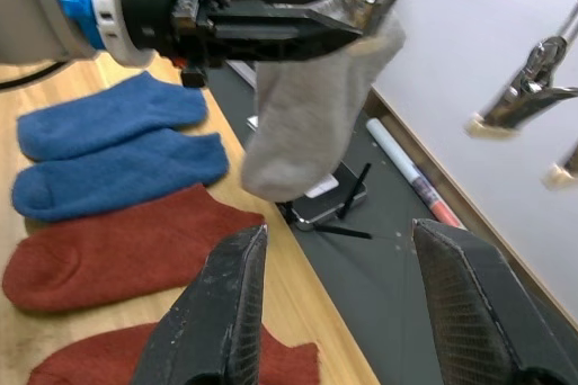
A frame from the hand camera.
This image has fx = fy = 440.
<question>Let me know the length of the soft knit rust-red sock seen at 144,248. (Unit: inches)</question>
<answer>Looks like 7.7 in.</answer>
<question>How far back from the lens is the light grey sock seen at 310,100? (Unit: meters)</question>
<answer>Somewhere near 0.301 m.</answer>
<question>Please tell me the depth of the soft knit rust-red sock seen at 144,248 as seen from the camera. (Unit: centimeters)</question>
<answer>The soft knit rust-red sock seen at 144,248 sits about 34.6 cm away.</answer>
